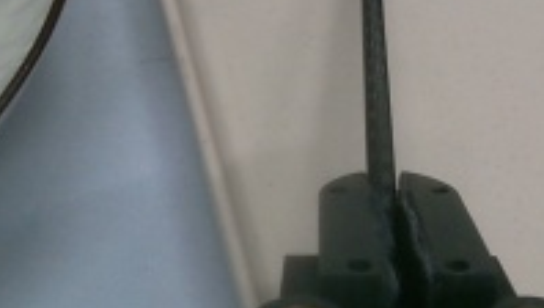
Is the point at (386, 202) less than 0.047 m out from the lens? No.
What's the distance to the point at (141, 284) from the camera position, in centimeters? Maybe 12.3 cm.
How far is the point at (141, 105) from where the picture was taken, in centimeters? 14.0 cm, roughly.
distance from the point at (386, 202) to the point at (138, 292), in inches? My estimate is 2.2 in.
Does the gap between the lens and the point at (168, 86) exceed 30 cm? No.
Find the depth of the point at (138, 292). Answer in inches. I'd say 4.8 in.
